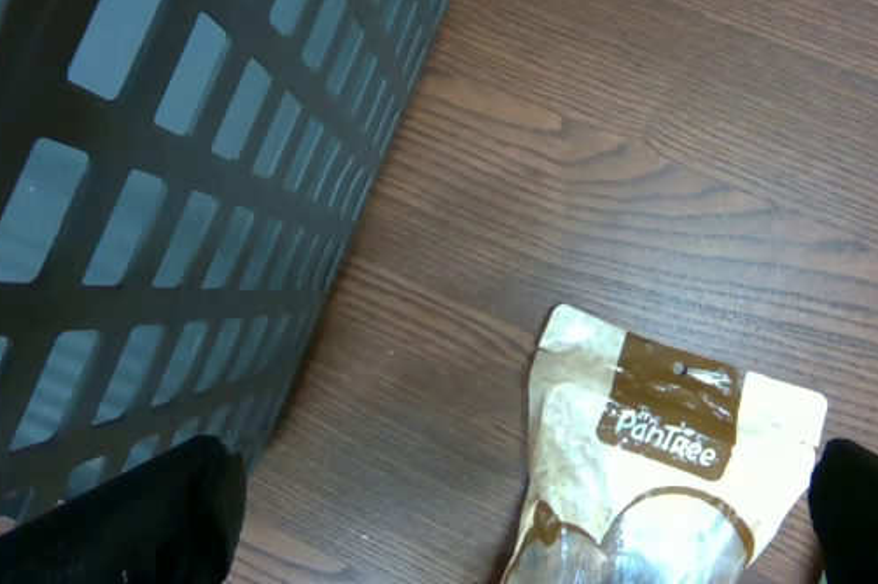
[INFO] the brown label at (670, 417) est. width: 6.9 centimetres
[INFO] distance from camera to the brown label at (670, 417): 30.2 centimetres
